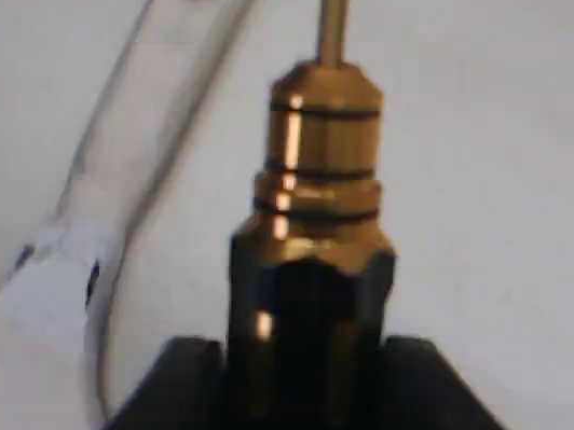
The distance between the lens and the screwdriver near <324, 160> is 100 millimeters.
The camera sees the point at <90, 82> at a depth of 284 millimeters.
The camera is separated from the point at <19, 316> by 272 millimeters.
The distance from the point at <514, 230> to the point at <173, 269> is 94 millimeters.
From the lens, the point at <122, 315> is about 271 millimeters away.
